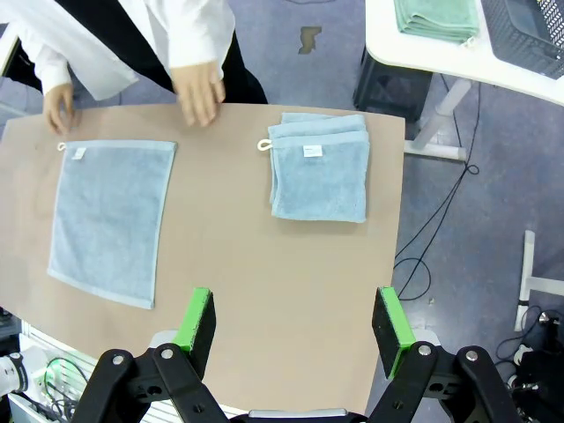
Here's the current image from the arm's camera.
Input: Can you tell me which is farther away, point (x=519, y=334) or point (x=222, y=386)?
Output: Point (x=519, y=334).
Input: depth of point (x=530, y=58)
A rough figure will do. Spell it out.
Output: Forty-nine centimetres.
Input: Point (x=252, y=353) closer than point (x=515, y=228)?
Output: Yes.
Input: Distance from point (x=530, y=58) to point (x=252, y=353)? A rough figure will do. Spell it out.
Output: Eighty-six centimetres.
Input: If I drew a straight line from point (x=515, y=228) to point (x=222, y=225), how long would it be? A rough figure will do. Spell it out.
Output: One hundred forty-four centimetres.
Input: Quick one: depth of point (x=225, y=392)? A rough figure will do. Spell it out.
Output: Fifty-five centimetres.
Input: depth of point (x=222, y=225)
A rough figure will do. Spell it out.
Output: Fifty-nine centimetres.
